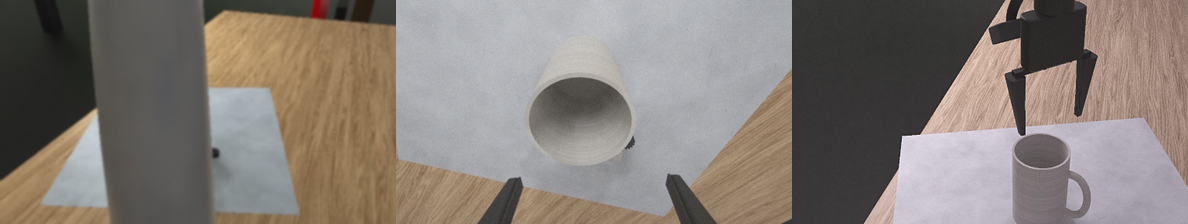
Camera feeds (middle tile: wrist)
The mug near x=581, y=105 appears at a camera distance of 23.9 cm.
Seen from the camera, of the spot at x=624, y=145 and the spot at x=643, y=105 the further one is the spot at x=643, y=105.
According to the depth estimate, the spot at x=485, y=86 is 24.9 cm from the camera.
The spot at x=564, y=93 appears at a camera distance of 24.7 cm.
